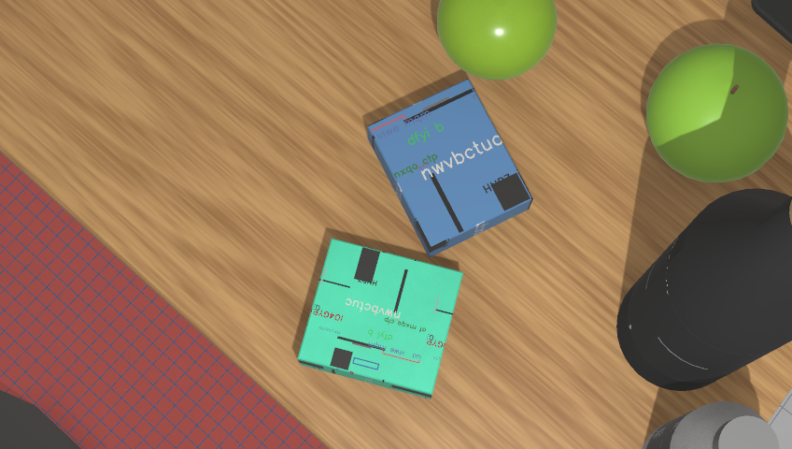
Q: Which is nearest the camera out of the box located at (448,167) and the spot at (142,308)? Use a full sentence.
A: Looking at the box located at (448,167) and the spot at (142,308), the camera sits closer to the box located at (448,167).
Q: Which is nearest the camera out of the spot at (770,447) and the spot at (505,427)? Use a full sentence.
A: Looking at the spot at (770,447) and the spot at (505,427), the camera sits closer to the spot at (770,447).
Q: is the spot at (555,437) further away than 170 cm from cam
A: No
